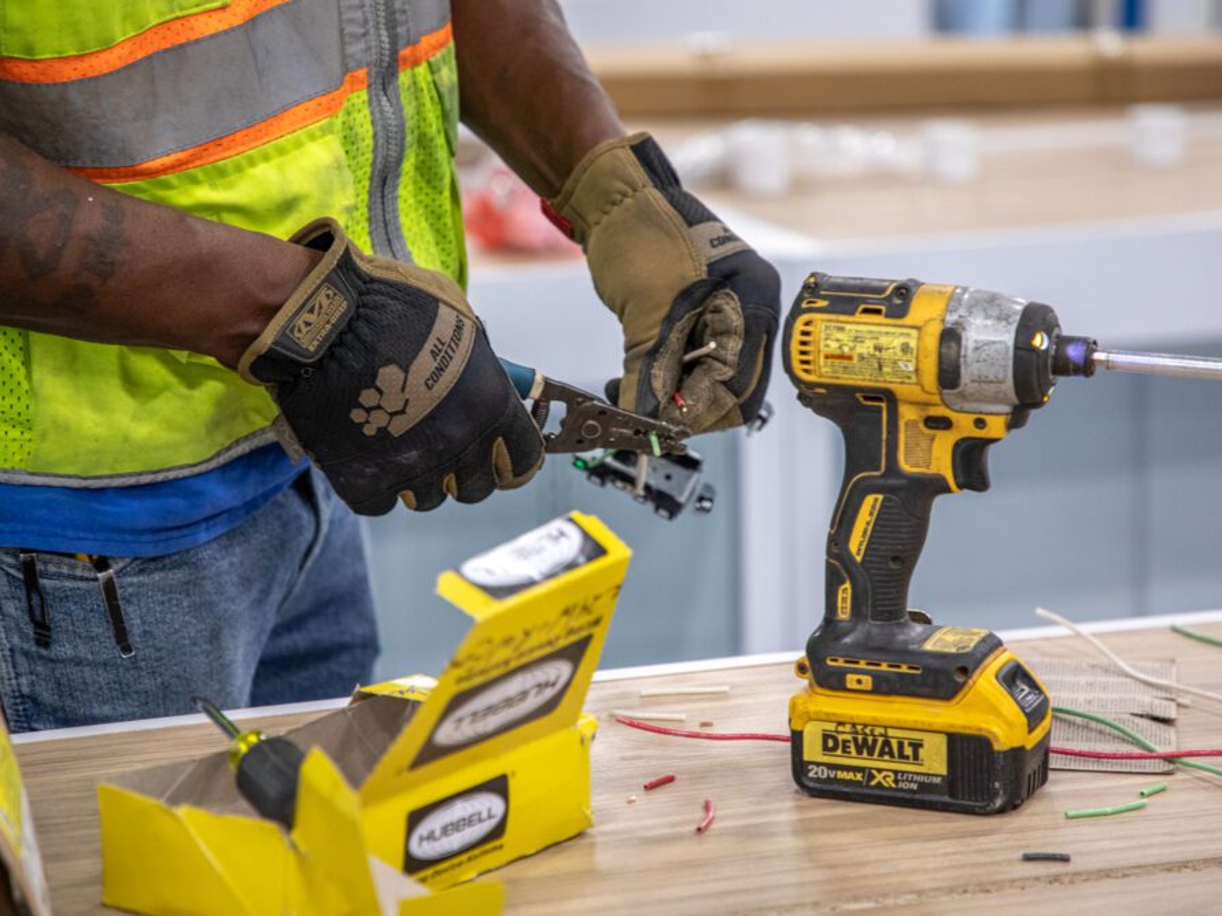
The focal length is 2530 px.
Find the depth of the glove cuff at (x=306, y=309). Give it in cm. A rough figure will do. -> around 115 cm
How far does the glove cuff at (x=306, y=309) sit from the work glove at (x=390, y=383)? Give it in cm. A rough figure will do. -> around 5 cm
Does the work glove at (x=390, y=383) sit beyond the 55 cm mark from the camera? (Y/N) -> Y
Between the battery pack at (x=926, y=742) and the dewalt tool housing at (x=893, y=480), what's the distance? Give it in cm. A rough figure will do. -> around 12 cm
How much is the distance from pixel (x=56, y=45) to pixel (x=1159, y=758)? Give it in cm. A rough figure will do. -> around 60 cm
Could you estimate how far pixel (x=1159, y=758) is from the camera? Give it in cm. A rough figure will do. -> around 116 cm
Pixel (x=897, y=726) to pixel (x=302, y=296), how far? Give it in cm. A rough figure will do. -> around 33 cm
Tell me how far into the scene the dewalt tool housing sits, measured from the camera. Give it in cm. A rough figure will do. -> around 116 cm
